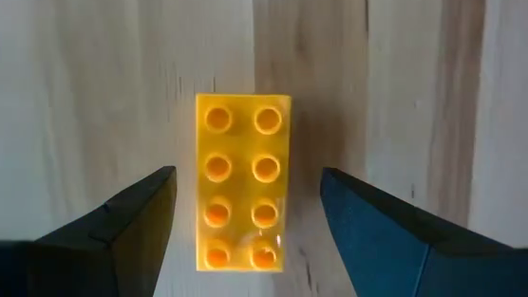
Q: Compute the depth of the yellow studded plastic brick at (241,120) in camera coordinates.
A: 3.9 inches.
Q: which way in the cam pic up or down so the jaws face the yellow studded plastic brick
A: Up.
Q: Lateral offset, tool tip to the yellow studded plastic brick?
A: Left: 0.2 inches.
